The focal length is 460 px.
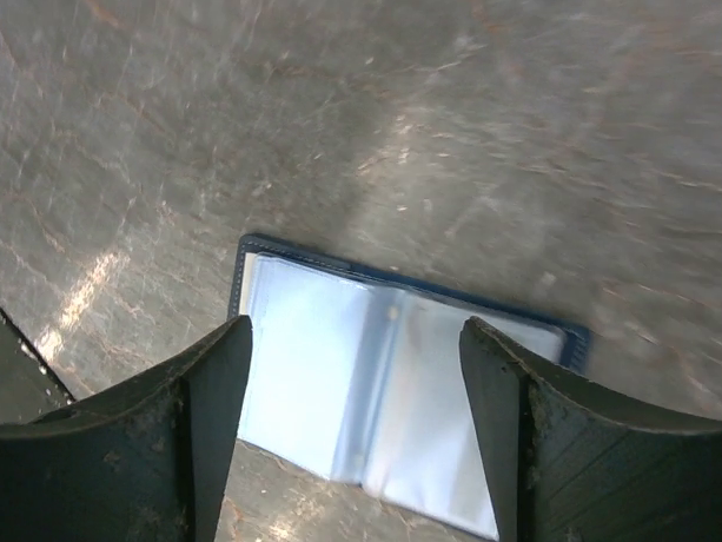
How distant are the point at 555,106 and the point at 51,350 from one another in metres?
0.299

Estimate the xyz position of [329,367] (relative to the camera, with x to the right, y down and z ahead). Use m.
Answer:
(-0.014, 0.042, 0.204)

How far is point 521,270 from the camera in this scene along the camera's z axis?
0.608ft

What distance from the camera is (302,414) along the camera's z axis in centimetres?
21.3

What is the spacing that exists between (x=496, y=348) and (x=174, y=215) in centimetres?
18.1

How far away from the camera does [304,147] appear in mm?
207

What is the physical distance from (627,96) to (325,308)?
5.57 inches

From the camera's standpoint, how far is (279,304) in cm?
21.0

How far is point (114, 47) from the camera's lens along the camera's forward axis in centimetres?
23.1

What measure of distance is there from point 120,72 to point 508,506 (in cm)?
25.3

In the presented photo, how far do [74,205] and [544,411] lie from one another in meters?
0.263

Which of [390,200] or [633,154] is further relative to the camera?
[390,200]

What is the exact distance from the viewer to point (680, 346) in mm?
172

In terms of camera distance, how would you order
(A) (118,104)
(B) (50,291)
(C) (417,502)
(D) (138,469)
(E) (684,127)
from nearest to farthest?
(D) (138,469) → (E) (684,127) → (C) (417,502) → (A) (118,104) → (B) (50,291)

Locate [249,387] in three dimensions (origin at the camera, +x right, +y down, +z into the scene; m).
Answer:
(-0.055, 0.057, 0.225)

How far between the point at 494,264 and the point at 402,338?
49mm

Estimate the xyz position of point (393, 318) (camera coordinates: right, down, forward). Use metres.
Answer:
(0.014, 0.020, 0.193)

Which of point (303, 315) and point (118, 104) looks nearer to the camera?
point (303, 315)

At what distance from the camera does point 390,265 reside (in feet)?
0.662

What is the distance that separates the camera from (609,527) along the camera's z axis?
0.066m

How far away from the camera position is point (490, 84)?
0.180 m

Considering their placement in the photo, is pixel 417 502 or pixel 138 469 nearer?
pixel 138 469

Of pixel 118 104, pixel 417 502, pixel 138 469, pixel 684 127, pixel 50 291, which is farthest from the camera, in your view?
pixel 50 291
